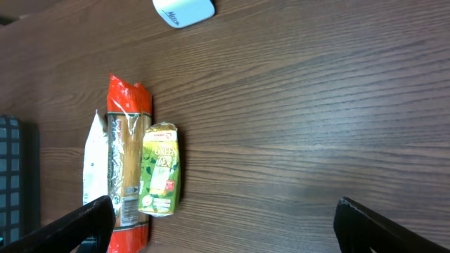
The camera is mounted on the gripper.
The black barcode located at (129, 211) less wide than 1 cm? nope
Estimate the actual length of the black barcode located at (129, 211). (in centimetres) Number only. 4
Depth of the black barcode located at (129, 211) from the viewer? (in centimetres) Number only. 35
